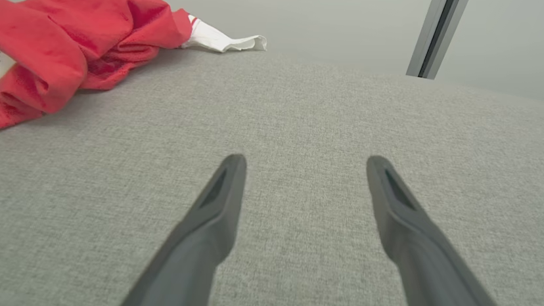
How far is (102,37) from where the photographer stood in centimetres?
29.5

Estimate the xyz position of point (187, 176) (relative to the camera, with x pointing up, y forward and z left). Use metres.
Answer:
(-0.015, 0.227, 0.056)

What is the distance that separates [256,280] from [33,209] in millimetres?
139

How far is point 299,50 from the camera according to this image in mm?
712

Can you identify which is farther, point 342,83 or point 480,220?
point 342,83

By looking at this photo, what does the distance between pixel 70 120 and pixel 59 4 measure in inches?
4.34

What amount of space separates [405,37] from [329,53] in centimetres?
16.7

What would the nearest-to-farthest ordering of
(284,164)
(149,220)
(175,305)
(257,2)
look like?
(175,305) → (149,220) → (284,164) → (257,2)

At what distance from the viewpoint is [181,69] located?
35.9 centimetres

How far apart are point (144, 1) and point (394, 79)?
29.3 cm

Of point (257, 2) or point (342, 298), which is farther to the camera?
point (257, 2)

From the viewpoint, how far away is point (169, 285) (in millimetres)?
67

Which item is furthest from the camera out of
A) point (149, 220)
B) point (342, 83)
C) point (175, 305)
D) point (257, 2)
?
point (257, 2)

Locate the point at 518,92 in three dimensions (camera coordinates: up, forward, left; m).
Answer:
(0.142, 0.669, -0.573)

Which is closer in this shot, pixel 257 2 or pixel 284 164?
pixel 284 164

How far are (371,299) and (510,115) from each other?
0.966 ft

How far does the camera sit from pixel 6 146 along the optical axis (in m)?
0.25

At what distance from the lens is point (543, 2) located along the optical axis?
54.9 centimetres

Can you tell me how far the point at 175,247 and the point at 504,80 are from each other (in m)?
0.83

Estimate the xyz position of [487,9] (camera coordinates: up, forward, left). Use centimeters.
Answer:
(29.4, 58.5, -43.7)

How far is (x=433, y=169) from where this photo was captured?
240 mm

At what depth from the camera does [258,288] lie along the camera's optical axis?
0.17 m

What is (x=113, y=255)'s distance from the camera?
0.18m
